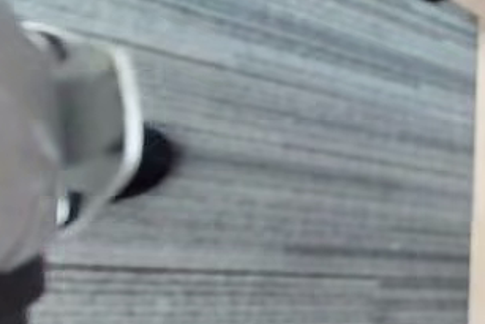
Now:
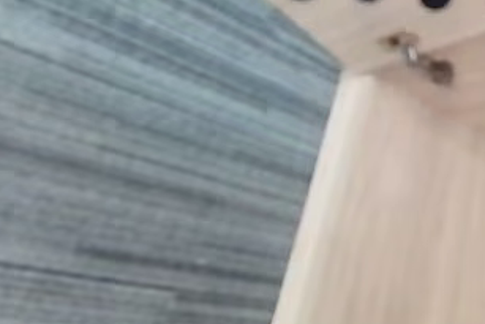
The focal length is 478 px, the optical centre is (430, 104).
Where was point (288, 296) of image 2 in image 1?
[481, 272]
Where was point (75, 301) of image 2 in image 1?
[293, 299]
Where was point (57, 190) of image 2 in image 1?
[257, 193]
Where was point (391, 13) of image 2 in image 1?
out of view
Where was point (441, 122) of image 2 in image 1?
out of view
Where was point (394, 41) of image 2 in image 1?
out of view
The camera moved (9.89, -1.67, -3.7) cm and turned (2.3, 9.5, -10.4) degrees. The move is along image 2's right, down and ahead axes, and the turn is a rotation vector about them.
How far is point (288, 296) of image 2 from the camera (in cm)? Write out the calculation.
In image 1: (481, 272)
Lens distortion: small
With the camera's turn undone = (481, 272) rotated by (-2.3, -9.5, 10.4) degrees = (369, 293)
Disparity in x = 369 - 288 = 81 px
Pixels from centre = 369 - 430 = -61 px
Depth = (focal length * move right - pixels from centre * move ahead) / disparity = (478 * 9.89 - (-61) * (-3.7)) / 81 = (4727.42 - 225.7) / 81 = 4501.72 / 81 = 55.6 cm
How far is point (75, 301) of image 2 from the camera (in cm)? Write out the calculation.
In image 1: (293, 299)
Lens distortion: small
With the camera's turn undone = (293, 299) rotated by (-2.3, -9.5, 10.4) degrees = (160, 299)
Disparity in x = 160 - 75 = 85 px
Pixels from centre = 160 - 430 = -270 px
Depth = (focal length * move right - pixels from centre * move ahead) / disparity = (478 * 9.89 - (-270) * (-3.7)) / 85 = (4727.42 - 999) / 85 = 3728.42 / 85 = 43.9 cm
